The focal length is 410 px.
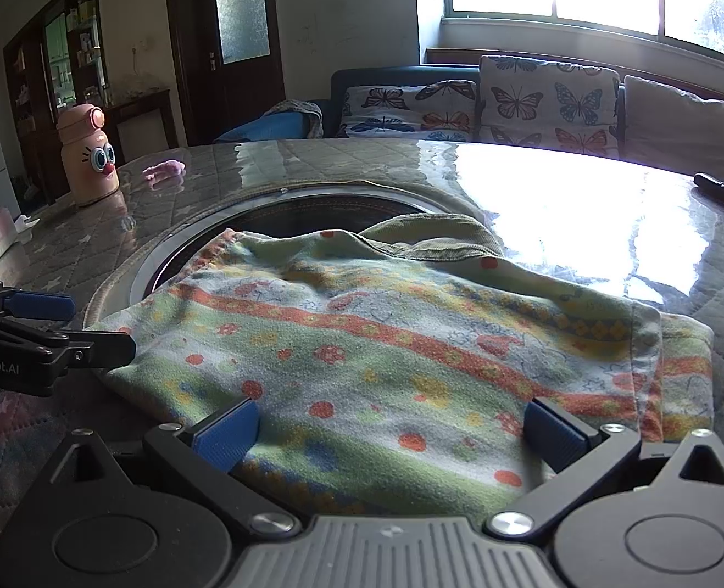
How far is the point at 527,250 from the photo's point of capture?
0.26m

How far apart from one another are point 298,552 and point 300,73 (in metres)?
2.30

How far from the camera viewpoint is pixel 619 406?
13.2 centimetres

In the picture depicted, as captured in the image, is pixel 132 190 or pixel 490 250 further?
pixel 132 190

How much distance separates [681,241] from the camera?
0.26 m

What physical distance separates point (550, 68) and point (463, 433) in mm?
1705

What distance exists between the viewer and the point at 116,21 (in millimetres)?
2105

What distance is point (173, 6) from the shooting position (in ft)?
6.41

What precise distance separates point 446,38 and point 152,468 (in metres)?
2.60

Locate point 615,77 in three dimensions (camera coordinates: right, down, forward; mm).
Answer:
(1007, -896, 1247)

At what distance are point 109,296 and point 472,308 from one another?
26.6 centimetres

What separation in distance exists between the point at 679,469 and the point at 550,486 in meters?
0.03

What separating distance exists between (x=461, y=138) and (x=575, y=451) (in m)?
1.64

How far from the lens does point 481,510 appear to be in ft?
0.34

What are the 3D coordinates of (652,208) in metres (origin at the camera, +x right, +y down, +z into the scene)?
(0.281, -0.087, 0.319)

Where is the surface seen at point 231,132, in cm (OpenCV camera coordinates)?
(-51.8, -63.1, 145.6)

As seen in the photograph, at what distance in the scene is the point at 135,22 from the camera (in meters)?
2.08

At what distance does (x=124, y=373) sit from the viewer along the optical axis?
0.17 meters

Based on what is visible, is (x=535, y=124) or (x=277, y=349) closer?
(x=277, y=349)

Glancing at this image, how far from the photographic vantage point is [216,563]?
0.147ft

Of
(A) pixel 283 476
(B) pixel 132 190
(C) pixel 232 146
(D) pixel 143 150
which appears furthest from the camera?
(D) pixel 143 150

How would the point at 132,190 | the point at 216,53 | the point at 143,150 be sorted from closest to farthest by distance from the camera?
the point at 132,190, the point at 216,53, the point at 143,150
